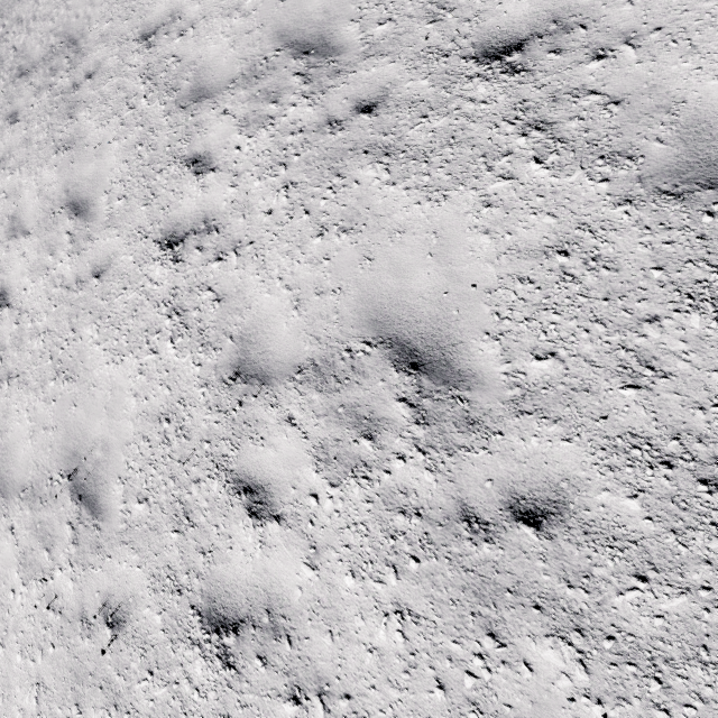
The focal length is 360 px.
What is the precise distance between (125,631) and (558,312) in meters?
4.93

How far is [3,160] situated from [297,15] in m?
6.43

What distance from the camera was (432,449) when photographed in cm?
283

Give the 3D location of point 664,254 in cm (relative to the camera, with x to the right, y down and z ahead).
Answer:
(223, -77, 262)

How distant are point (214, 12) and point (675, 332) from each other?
7.11 m

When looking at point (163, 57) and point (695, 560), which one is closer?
point (695, 560)

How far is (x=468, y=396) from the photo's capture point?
2838 millimetres

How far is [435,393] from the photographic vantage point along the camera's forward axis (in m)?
2.93

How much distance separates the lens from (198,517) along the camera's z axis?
11.4 feet

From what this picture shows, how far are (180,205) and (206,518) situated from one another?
3.79 m

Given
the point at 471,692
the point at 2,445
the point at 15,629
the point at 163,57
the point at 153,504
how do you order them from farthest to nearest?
the point at 163,57 → the point at 2,445 → the point at 15,629 → the point at 153,504 → the point at 471,692

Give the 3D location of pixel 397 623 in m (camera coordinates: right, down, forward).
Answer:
(0.28, 1.94, 2.64)

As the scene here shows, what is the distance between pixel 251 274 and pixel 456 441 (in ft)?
8.91

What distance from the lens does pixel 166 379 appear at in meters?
4.04

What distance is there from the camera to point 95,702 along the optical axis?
346 centimetres

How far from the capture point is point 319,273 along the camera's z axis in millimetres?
3582

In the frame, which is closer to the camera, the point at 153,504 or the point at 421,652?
the point at 421,652

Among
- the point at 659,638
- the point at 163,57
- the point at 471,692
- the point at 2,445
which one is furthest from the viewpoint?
the point at 163,57

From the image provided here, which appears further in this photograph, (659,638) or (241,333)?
(241,333)

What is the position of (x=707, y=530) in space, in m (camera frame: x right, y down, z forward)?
(2.14, 1.05, 2.21)

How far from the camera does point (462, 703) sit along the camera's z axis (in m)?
2.39

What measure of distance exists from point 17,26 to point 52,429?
9.88 m

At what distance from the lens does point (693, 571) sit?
7.17 ft
